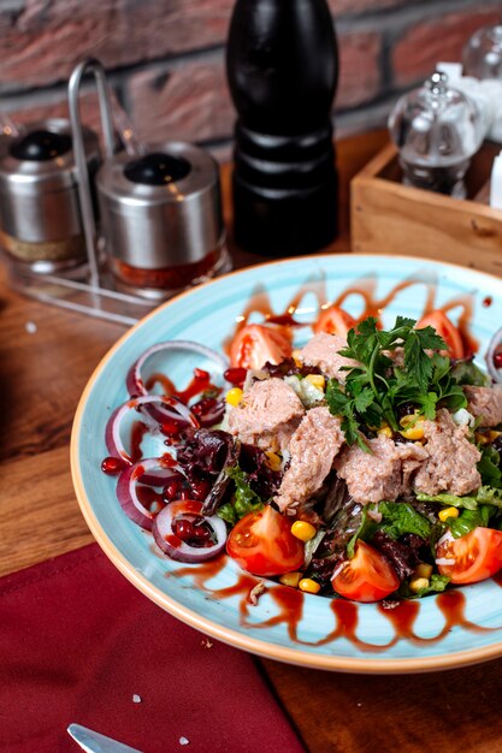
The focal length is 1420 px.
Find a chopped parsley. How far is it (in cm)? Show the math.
Pixel: (390, 378)
Endpoints: (329, 408), (444, 348)
Size in pixels = √((444 − 329)² + (408 − 348)²) = 130 px
True size ≈ 7.3 cm
Depth = focal length × true size ÷ size in pixels = 1420 × 7.3 ÷ 130 = 79.7 cm
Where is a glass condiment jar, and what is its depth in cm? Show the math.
Pixel: (161, 219)
Endpoints: (159, 144), (165, 296)
Size in pixels = √((165 − 159)² + (296 − 144)²) = 152 px
True size ≈ 10.3 cm
Depth = focal length × true size ÷ size in pixels = 1420 × 10.3 ÷ 152 = 96.2 cm
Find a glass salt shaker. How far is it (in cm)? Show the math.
Pixel: (436, 136)
Endpoints: (432, 73), (440, 193)
Size in pixels = √((440 − 432)² + (193 − 73)²) = 120 px
True size ≈ 8.2 cm
Depth = focal length × true size ÷ size in pixels = 1420 × 8.2 ÷ 120 = 97.0 cm
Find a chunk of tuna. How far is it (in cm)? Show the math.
Pixel: (309, 457)
Endpoints: (287, 510), (329, 411)
Size in pixels = √((329 − 287)² + (510 − 411)²) = 108 px
True size ≈ 5.9 cm
Depth = focal length × true size ÷ size in pixels = 1420 × 5.9 ÷ 108 = 77.6 cm
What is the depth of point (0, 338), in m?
0.986
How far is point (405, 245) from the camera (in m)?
0.988
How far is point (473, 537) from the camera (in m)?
0.761
